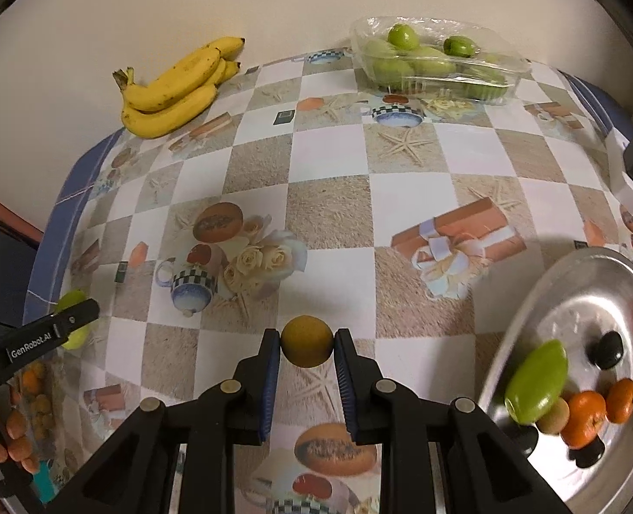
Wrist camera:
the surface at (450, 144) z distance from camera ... 0.195m
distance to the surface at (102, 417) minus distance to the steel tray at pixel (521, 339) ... 0.055m
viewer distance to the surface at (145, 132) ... 0.302m
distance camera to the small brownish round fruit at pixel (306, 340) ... 0.114m
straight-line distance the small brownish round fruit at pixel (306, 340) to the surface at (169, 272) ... 0.166m
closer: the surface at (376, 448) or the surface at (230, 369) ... the surface at (376, 448)
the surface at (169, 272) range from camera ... 0.215m
